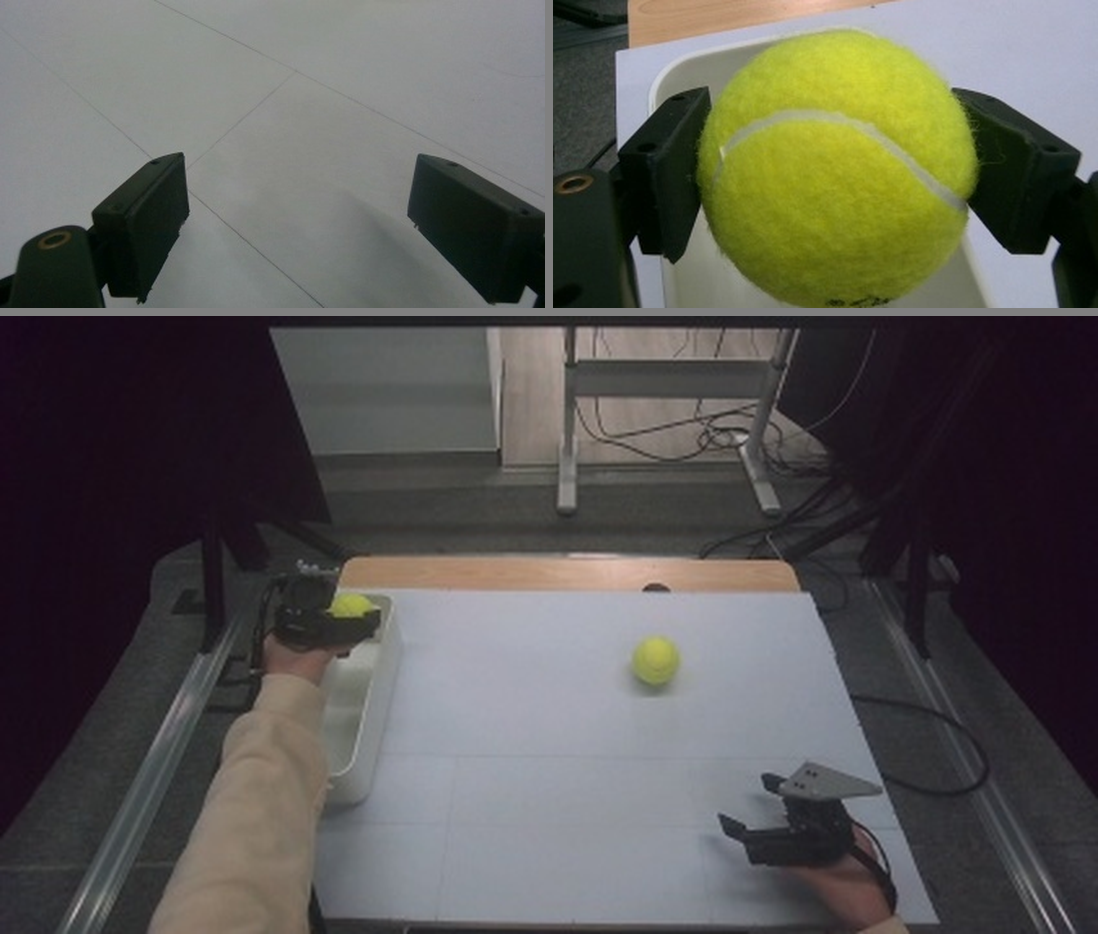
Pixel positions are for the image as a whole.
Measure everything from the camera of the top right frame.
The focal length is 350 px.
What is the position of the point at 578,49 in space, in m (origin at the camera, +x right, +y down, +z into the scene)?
(-0.805, -0.340, 1.083)

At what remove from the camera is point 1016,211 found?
84mm

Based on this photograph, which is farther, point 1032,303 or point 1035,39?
point 1035,39

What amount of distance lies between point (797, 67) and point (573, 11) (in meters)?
1.31

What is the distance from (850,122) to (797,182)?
0.02 metres

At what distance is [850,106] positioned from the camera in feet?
0.24

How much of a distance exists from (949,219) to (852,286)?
2.7cm

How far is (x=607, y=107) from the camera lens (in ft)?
3.30

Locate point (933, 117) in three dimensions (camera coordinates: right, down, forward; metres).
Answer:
(0.024, -0.008, 0.080)

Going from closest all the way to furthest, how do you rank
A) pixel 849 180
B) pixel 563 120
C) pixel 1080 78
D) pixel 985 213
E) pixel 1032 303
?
1. pixel 849 180
2. pixel 985 213
3. pixel 1032 303
4. pixel 1080 78
5. pixel 563 120

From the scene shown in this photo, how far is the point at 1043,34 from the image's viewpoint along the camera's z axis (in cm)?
27.9

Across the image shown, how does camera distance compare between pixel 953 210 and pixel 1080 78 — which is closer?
pixel 953 210

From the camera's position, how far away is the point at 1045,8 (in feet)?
0.95

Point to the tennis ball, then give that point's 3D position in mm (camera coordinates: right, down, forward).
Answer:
(839, 167), at (3, 3, 73)

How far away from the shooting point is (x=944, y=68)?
0.26 metres

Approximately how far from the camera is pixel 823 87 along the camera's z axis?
0.07 metres

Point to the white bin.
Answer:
(706, 296)

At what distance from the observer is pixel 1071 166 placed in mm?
78

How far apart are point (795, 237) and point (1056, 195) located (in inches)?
2.30
